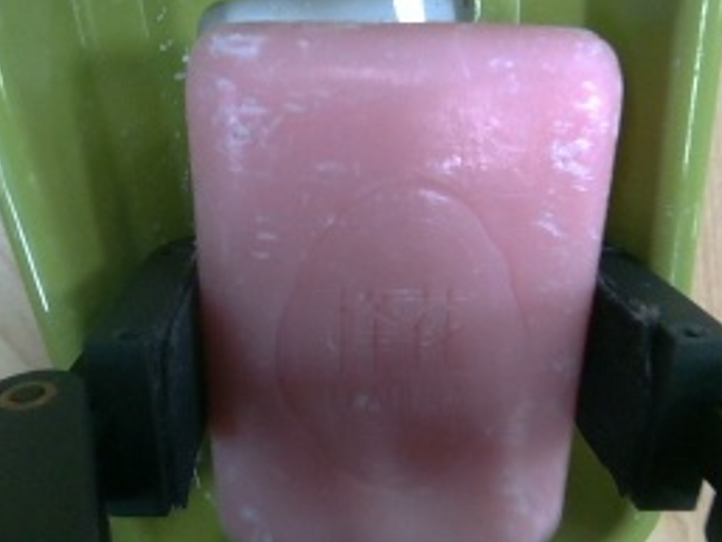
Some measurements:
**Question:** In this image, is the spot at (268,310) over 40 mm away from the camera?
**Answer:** yes

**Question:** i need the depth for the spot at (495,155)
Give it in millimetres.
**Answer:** Estimated at 68 mm.

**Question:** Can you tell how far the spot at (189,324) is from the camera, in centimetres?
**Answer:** Somewhere near 7.6 cm.

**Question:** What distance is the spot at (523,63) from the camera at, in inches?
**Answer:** Looks like 2.6 in.

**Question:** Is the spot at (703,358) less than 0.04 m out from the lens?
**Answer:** no

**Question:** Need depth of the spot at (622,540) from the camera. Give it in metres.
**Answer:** Maybe 0.109 m.

